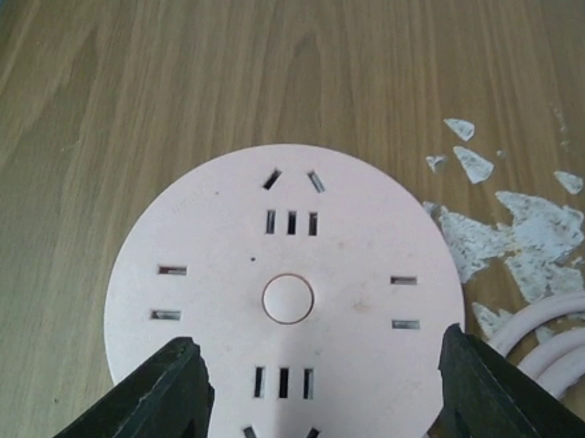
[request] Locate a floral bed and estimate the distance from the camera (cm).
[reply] no floral bed in this image
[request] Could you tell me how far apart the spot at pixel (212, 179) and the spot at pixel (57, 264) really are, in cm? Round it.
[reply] 6
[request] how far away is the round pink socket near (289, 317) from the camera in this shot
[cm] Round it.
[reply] 15
